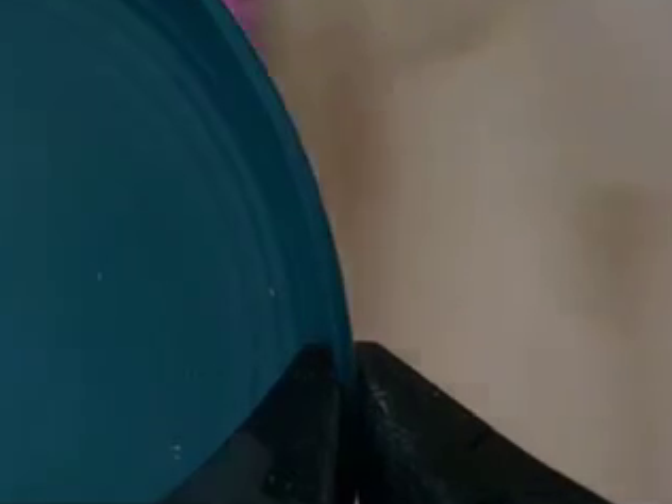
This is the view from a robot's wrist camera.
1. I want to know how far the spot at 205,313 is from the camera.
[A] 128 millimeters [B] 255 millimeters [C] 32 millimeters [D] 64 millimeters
[A] 128 millimeters
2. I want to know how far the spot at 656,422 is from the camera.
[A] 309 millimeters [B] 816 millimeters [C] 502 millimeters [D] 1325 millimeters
[A] 309 millimeters
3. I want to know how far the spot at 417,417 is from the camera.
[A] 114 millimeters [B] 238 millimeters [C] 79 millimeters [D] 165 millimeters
[C] 79 millimeters
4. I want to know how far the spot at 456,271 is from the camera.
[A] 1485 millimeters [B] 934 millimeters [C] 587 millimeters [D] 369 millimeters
[D] 369 millimeters
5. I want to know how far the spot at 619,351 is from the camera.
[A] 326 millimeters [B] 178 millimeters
[A] 326 millimeters
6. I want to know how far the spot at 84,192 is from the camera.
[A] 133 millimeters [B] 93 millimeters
[A] 133 millimeters
